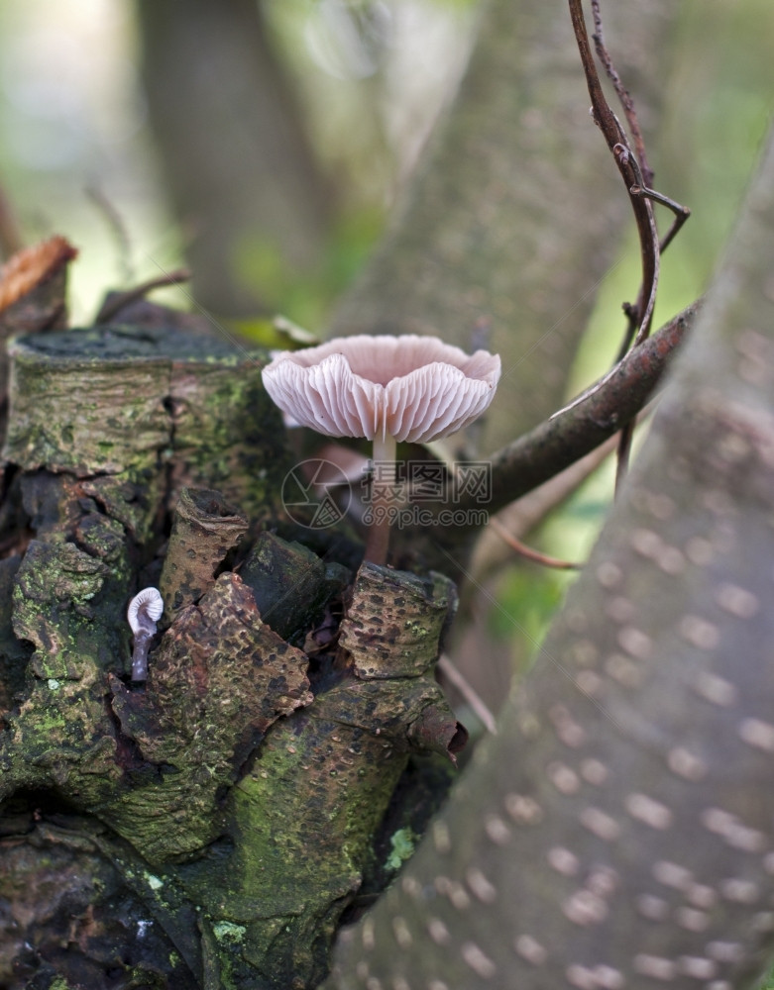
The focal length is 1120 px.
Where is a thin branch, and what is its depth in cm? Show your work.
Location: (583, 419)
Opposite edges: (458, 528), (698, 310)
Span in pixels = √((698 - 458)² + (528 - 310)²) = 324 px
Physical span ≈ 5.4 cm
Distance from the camera = focal length × physical span / span in pixels = 1120 × 5.4 / 324 = 18.7 cm
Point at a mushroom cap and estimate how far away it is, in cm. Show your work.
Location: (383, 386)
Opposite edges: (264, 384), (496, 386)
Span in pixels = √((496 - 264)² + (386 - 384)²) = 232 px
Physical span ≈ 4.0 cm
Distance from the camera = focal length × physical span / span in pixels = 1120 × 4.0 / 232 = 19.3 cm
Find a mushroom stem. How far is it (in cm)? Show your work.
Location: (382, 498)
Opposite edges: (377, 563), (386, 433)
Span in pixels = √((386 - 377)² + (563 - 433)²) = 130 px
Physical span ≈ 2.3 cm
Distance from the camera = focal length × physical span / span in pixels = 1120 × 2.3 / 130 = 19.8 cm
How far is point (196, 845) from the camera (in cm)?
17.6
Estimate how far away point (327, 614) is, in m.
0.19
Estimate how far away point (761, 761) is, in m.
0.12
